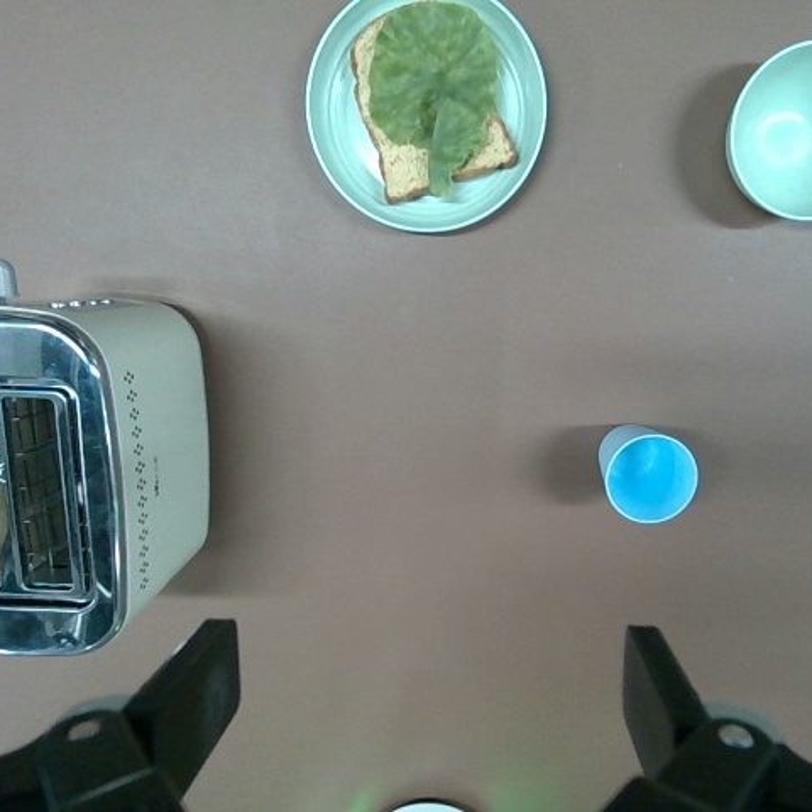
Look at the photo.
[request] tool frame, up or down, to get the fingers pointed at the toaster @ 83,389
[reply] up
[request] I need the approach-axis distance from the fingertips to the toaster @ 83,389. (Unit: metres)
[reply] 0.275 metres
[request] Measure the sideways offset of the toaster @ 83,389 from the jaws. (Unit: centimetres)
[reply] left 25.0 centimetres
